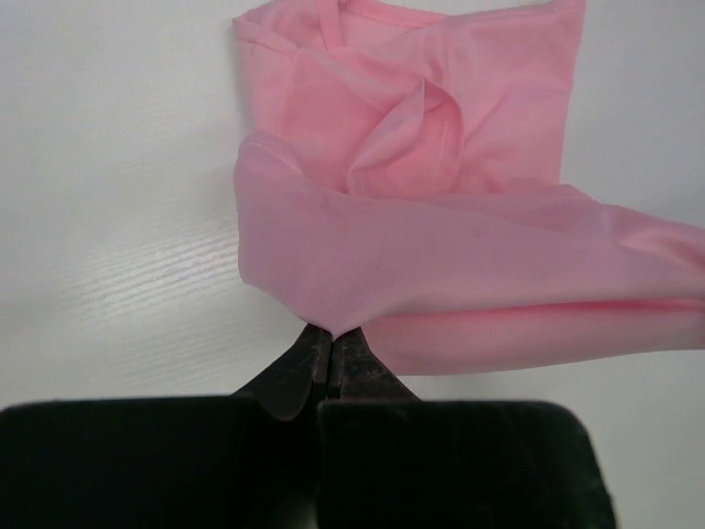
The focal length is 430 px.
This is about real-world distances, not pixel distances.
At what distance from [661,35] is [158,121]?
396 mm

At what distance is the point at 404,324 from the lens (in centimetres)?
16.3

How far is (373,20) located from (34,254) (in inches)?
11.08

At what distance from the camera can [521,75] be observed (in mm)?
324

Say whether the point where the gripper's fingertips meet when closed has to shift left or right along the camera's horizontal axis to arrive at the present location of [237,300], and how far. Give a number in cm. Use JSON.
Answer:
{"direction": "left", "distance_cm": 7.8}

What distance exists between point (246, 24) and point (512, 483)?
0.319 m

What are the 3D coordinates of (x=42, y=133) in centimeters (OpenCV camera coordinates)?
(-20.4, -8.9, 27.8)

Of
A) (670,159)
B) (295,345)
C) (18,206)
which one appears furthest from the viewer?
(670,159)

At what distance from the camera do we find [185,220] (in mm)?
296

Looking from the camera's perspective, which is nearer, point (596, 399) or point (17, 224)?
point (17, 224)

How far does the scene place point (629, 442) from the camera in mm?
368

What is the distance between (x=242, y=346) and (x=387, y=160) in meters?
0.166

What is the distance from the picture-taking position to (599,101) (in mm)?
341

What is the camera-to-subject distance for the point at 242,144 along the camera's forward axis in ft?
0.961

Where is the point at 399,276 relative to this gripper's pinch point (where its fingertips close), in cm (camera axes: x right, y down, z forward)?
(2.1, -1.4, 0.5)

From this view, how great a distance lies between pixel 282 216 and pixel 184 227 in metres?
0.126

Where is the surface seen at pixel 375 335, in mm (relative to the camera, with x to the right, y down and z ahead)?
(7, 24, 162)

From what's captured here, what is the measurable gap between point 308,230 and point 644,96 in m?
0.327

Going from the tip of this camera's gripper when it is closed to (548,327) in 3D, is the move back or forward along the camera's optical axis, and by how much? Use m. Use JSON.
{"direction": "forward", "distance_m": 0.022}

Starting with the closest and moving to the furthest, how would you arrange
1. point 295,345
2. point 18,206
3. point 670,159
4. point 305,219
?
point 295,345
point 305,219
point 18,206
point 670,159

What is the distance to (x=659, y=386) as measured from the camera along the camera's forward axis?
0.369m

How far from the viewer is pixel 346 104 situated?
29.5 centimetres

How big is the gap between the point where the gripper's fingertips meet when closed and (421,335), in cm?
3.5

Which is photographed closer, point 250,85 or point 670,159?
point 250,85

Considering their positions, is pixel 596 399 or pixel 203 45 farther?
pixel 596 399

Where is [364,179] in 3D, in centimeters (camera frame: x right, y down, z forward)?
(0.6, -6.3, 29.6)

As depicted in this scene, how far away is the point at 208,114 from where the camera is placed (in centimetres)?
29.4
